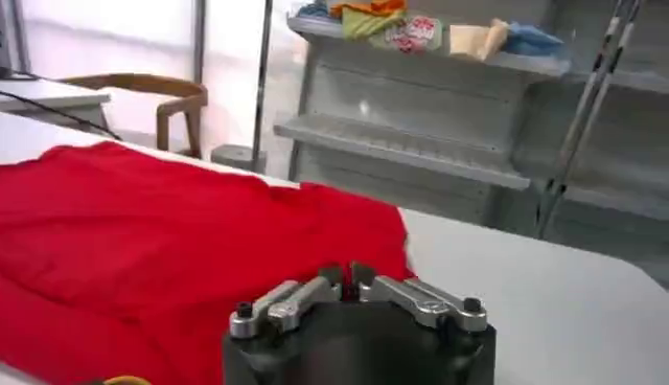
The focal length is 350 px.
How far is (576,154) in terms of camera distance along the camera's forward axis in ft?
3.181

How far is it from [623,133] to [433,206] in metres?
0.736

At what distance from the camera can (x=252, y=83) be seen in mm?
1845

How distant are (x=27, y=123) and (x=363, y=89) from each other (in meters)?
1.152

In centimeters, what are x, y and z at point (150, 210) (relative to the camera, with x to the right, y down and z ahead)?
(-21.3, 1.3, 38.9)

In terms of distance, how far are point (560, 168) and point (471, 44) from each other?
451mm

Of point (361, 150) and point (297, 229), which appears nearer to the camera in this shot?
point (297, 229)

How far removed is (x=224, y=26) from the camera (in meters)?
1.786

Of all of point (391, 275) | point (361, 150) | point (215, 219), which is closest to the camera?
point (391, 275)

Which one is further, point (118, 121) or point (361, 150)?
point (118, 121)

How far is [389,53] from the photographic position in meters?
1.420

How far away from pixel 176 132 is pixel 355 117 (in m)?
1.121

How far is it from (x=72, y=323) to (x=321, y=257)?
0.685ft

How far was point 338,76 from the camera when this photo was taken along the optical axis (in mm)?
1505

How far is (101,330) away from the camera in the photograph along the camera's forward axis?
8.97 inches

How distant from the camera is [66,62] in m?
2.101

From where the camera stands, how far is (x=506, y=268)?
1.354 feet

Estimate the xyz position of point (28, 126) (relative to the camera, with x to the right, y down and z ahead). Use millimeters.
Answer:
(-545, -128, 602)

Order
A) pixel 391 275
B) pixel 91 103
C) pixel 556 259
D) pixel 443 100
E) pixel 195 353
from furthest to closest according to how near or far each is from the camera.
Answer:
pixel 443 100, pixel 91 103, pixel 556 259, pixel 391 275, pixel 195 353

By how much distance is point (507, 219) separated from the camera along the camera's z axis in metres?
1.474

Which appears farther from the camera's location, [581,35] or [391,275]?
[581,35]

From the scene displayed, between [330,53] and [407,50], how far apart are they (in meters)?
0.504

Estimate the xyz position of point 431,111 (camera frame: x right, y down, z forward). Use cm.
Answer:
(39.0, -36.9, 145.6)
